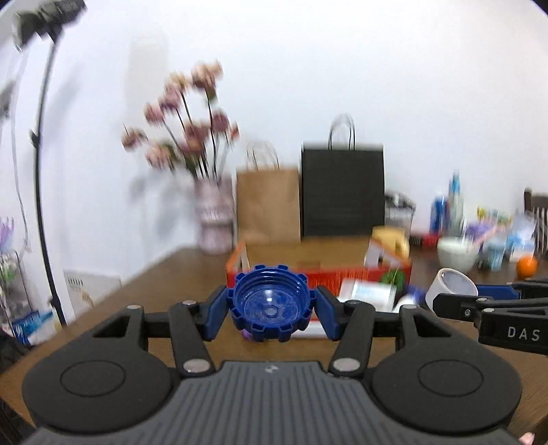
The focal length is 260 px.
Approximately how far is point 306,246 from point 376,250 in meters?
0.174

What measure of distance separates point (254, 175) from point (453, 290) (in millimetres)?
704

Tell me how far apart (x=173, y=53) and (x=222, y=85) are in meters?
0.281

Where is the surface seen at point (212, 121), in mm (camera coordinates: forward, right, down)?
(647, -166, -293)

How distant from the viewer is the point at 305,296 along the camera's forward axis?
13.9cm

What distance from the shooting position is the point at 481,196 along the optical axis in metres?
0.798

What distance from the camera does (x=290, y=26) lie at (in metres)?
0.742

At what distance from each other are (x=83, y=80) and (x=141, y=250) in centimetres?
89.4

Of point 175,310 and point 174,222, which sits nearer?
point 175,310

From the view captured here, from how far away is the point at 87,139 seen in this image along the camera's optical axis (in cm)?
86.9

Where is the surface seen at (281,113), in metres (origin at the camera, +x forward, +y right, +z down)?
(0.811, 0.030, -0.389)

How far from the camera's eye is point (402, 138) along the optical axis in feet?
2.599

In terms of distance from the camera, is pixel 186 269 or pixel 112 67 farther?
pixel 112 67

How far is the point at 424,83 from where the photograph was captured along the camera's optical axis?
0.740 meters

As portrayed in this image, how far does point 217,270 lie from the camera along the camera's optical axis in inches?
24.54

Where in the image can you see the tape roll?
(451, 285)

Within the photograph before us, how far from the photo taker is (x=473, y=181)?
0.791m

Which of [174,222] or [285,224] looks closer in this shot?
[285,224]

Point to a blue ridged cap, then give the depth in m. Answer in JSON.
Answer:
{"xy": [272, 303], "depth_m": 0.146}
